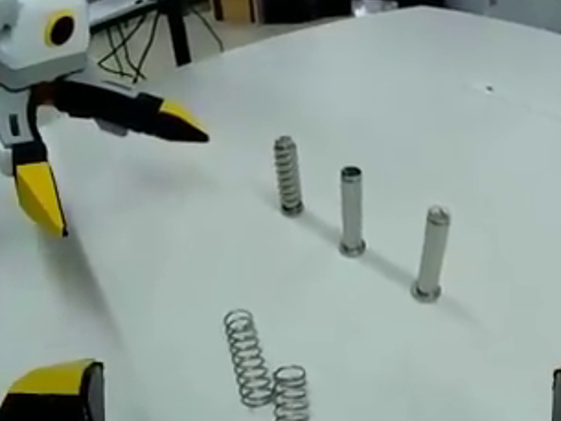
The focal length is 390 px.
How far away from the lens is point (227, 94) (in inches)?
20.26

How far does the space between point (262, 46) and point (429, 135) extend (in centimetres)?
47.8

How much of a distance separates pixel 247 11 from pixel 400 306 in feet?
16.357

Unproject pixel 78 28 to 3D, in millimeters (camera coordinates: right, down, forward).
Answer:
(-152, -131, 237)

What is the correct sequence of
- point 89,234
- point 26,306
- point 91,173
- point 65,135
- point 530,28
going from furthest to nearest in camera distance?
point 530,28 → point 65,135 → point 91,173 → point 89,234 → point 26,306

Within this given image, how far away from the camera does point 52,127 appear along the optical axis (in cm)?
53.8

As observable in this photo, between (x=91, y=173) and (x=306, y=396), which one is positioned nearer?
(x=306, y=396)

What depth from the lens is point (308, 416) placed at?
0.161 metres

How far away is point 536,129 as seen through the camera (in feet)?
1.148

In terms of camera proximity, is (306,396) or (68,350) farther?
(68,350)

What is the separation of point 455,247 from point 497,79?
0.373 m

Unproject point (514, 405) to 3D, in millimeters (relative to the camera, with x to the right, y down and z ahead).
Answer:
(108, 94, 144)

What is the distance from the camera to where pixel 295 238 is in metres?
0.264

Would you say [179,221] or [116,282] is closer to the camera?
[116,282]

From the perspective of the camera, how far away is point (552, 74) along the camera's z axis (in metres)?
0.491

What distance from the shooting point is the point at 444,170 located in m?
0.307

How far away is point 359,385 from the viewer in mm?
172

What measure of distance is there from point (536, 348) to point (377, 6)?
482.6 cm

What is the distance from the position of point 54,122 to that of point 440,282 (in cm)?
61.4

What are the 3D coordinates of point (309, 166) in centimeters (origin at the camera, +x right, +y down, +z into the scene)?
(2.5, -3.8, 33.5)

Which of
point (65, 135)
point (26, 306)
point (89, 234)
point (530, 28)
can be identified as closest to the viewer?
point (26, 306)

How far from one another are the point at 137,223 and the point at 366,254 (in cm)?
18.2

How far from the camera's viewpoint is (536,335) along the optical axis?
0.170 meters
